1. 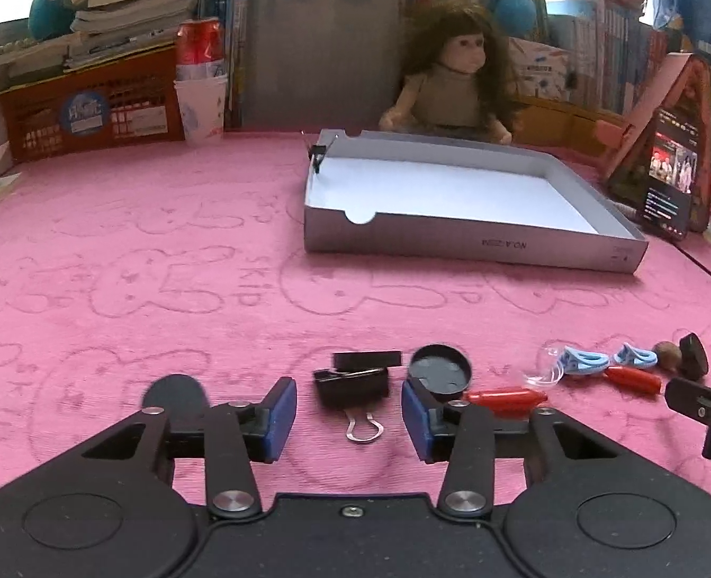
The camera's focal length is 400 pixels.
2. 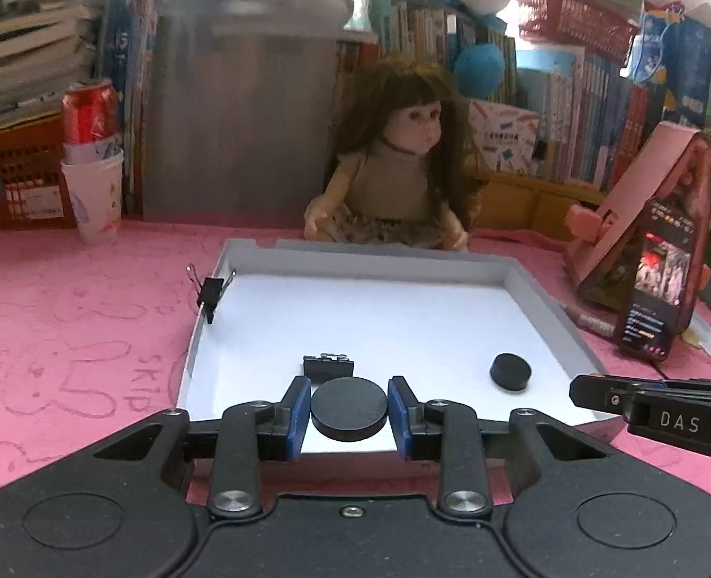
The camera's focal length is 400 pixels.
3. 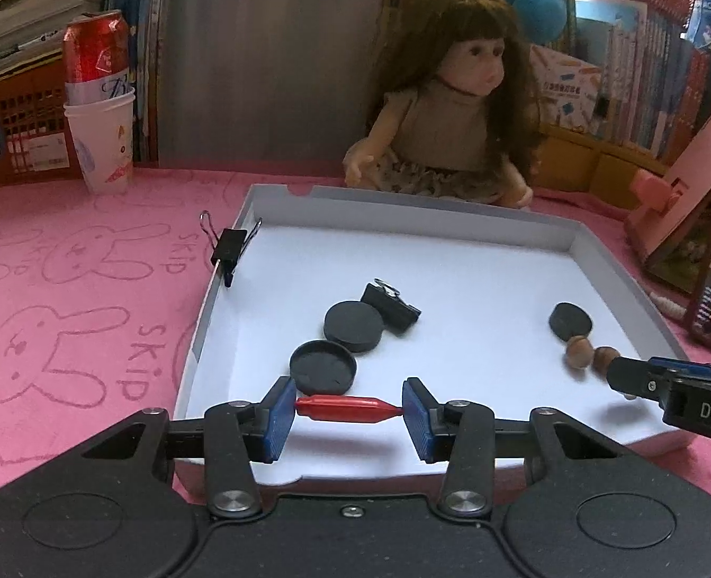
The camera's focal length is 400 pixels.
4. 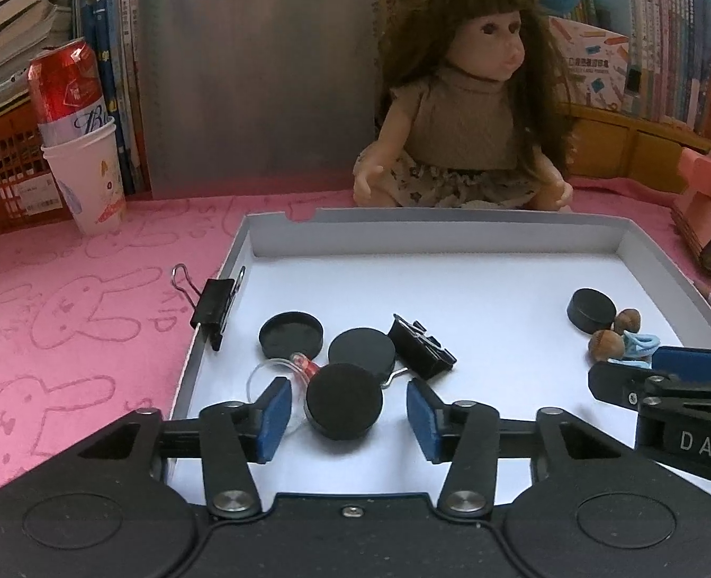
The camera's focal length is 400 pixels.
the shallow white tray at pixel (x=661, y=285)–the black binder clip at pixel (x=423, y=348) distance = 7.9 in.
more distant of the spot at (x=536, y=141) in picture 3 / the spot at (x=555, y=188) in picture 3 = The spot at (x=555, y=188) in picture 3.
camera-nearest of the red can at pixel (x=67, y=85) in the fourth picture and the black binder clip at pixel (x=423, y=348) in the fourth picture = The black binder clip.
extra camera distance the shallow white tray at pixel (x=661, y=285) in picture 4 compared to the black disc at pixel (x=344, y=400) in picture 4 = 2.6 in.
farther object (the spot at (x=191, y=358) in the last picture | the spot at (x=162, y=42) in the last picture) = The spot at (x=162, y=42) in the last picture.
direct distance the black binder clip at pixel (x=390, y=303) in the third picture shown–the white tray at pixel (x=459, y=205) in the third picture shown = 5.2 in.
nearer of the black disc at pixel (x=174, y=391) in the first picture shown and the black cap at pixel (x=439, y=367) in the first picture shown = The black disc.
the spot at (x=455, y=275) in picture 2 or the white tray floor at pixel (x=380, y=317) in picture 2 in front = The white tray floor at pixel (x=380, y=317) in picture 2.
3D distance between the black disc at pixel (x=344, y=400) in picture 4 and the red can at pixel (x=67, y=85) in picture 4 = 12.6 in.
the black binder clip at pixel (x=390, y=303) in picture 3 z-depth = 9.3 in.
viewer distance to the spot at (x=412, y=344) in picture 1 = 8.7 in.
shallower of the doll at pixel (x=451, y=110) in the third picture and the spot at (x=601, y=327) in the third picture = The spot at (x=601, y=327) in the third picture.
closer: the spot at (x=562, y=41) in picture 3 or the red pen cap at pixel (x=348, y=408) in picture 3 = The red pen cap at pixel (x=348, y=408) in picture 3.
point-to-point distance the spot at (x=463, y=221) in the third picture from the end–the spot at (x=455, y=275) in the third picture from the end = 3.6 in.
